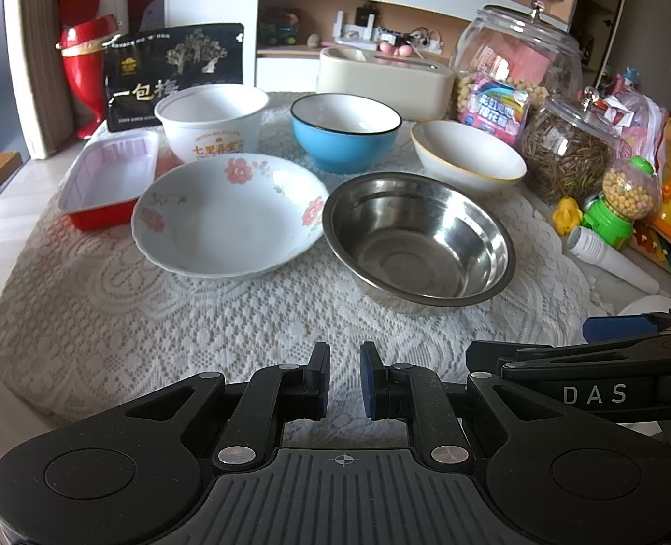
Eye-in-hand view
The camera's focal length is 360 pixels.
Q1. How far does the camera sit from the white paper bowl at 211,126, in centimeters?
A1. ~36.9 centimeters

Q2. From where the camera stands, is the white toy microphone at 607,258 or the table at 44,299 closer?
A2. The table

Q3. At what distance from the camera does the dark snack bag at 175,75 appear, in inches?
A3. ~18.9 inches

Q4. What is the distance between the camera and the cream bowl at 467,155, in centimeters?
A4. ~45.8 centimeters

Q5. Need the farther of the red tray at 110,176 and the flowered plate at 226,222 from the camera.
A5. The red tray

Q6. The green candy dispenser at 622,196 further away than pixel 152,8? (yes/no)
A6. No

